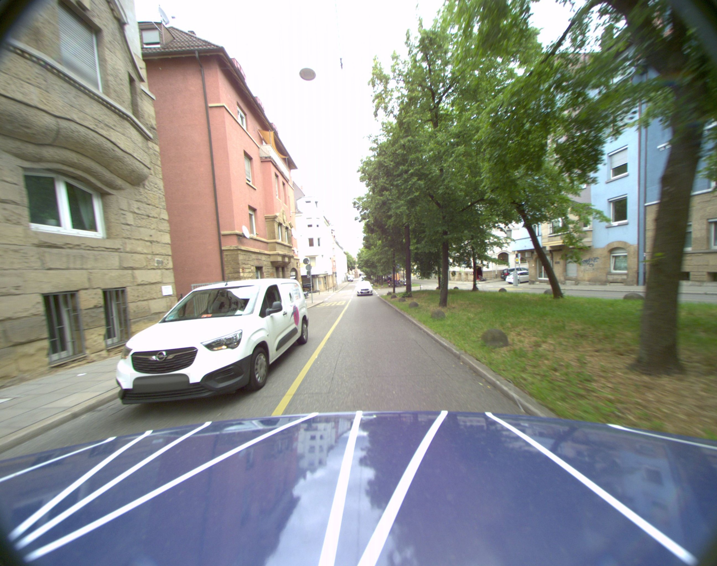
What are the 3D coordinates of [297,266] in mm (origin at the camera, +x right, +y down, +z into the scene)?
(-6311, -1921, 25450)

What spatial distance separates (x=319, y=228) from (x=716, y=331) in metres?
40.3

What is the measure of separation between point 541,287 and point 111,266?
93.6 ft

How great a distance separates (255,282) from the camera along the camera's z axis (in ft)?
49.8

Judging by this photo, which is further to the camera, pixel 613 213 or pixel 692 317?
pixel 613 213

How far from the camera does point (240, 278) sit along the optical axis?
13383 mm

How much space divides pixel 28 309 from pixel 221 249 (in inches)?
346

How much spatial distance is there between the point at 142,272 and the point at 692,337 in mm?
12880

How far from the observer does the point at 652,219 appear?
15.8m

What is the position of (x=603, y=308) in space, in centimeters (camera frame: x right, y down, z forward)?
(778, 71, 806)

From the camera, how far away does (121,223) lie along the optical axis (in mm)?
6885

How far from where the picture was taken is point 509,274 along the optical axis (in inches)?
1416

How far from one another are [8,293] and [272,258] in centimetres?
1357

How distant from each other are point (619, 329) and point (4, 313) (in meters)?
11.9

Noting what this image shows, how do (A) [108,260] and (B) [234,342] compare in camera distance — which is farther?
(A) [108,260]

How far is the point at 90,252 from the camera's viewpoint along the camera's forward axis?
19.8 feet

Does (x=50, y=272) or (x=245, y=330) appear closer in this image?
(x=245, y=330)

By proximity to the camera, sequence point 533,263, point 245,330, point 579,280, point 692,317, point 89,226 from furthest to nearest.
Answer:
1. point 533,263
2. point 579,280
3. point 89,226
4. point 692,317
5. point 245,330

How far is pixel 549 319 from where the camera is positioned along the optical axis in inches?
265

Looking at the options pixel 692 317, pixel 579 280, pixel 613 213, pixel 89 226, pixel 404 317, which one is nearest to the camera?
pixel 692 317

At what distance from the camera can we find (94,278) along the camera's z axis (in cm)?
609

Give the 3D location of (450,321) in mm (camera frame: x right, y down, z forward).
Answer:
(2979, 1167, 8287)

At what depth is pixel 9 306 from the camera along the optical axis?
15.1 feet
